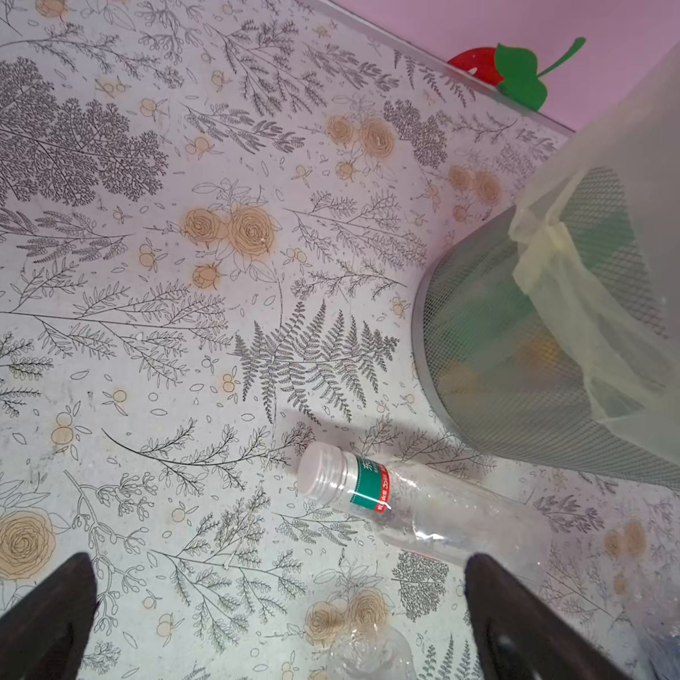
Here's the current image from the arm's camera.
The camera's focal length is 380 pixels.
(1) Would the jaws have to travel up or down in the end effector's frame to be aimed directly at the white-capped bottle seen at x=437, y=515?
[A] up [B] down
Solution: [B]
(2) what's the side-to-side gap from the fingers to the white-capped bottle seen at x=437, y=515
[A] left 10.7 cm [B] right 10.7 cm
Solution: [B]
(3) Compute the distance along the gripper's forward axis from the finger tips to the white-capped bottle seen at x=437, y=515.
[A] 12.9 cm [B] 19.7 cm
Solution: [A]
